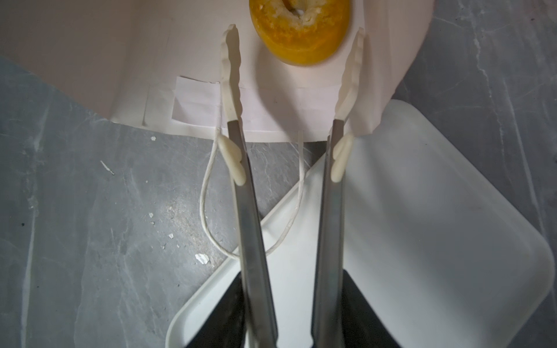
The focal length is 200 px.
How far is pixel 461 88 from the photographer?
0.656 feet

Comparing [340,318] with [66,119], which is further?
[66,119]

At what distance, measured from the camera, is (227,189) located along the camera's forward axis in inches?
7.47

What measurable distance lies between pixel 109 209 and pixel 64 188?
0.158 feet

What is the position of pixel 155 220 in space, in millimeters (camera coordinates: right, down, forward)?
(-131, 48, 188)

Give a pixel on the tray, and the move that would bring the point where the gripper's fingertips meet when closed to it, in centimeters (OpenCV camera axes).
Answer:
(422,211), offset (12.6, -1.2, 9.2)

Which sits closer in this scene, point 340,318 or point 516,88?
point 340,318

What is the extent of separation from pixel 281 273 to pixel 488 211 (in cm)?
20.4

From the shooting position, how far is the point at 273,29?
159mm

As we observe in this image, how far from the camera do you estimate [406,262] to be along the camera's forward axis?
0.600 ft

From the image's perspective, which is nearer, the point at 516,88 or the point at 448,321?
the point at 448,321

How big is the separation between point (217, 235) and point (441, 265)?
213 millimetres

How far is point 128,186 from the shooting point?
0.190 m

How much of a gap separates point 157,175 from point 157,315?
0.122 meters

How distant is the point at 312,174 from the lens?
185 mm

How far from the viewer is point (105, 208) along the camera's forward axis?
18.8 cm

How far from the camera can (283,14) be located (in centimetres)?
15.8

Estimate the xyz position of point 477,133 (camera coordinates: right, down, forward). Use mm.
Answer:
(187, -33, 197)
